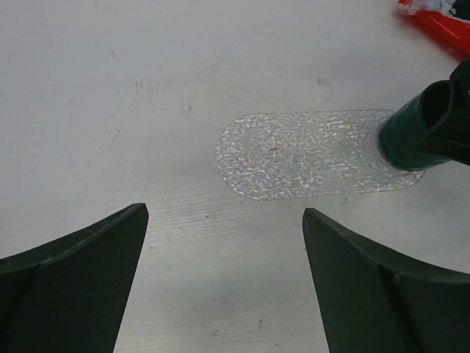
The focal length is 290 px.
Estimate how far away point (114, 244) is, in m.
0.111
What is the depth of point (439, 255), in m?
0.365
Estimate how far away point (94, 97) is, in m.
0.374
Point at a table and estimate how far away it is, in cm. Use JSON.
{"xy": [110, 95], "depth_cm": 37.7}
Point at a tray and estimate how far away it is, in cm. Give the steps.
Position in the image: (294, 158)
Endpoints: (317, 111), (321, 195)
Apparent size = √((321 - 317)² + (195 - 111)²) = 84 px
True size ≈ 11.7 cm
Depth = focal length × true size / apparent size = 290 × 11.7 / 84 = 40.4 cm
